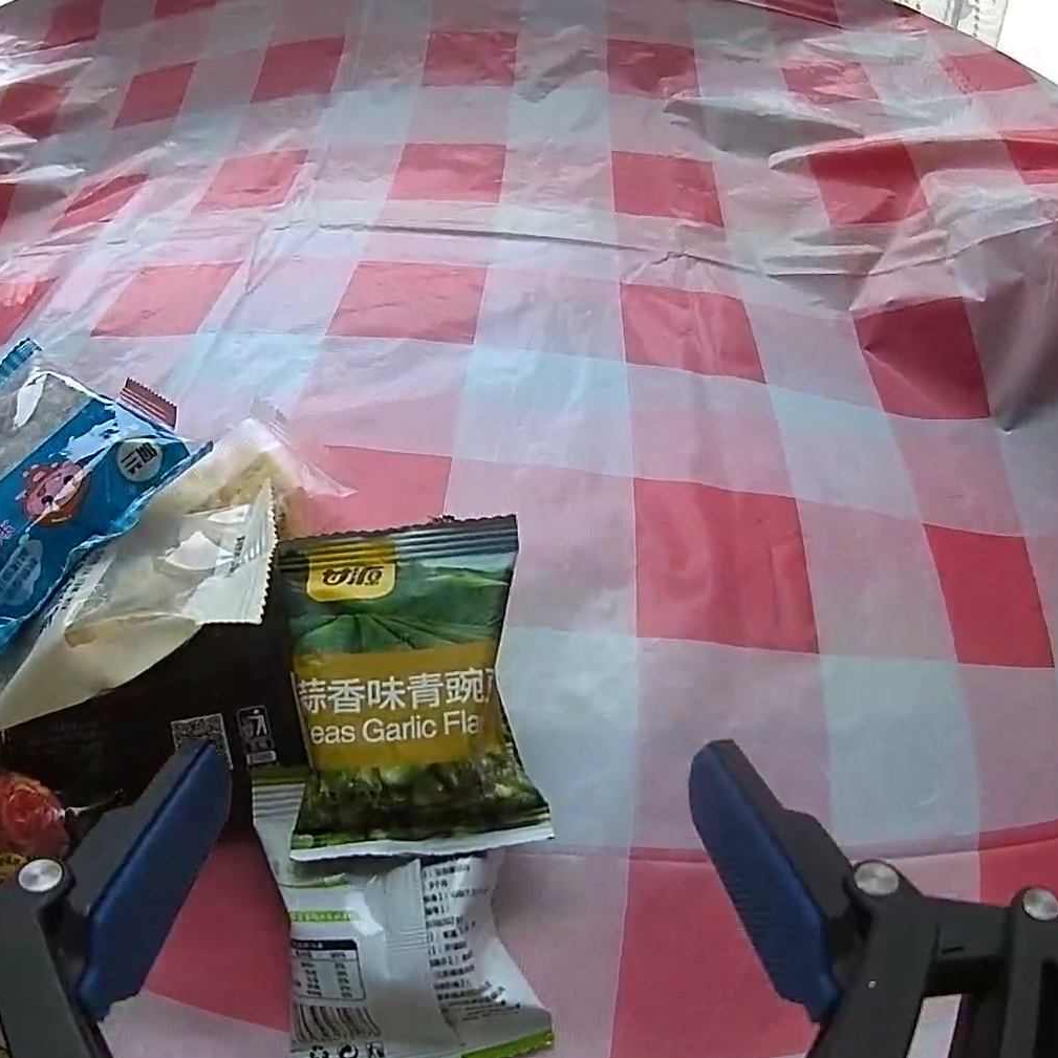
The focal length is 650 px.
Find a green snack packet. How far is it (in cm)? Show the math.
Position in the image: (395, 619)
Edge pixels: (385, 532), (423, 854)
Apparent size = √((423 − 385)² + (854 − 532)²) = 324 px
True size ≈ 6.8 cm
Depth = focal length × true size / apparent size = 650 × 6.8 / 324 = 13.6 cm
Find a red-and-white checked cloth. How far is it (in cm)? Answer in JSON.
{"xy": [826, 344], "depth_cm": 23.2}
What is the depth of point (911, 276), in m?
0.217
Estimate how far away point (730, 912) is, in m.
0.128
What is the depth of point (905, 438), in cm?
20.8
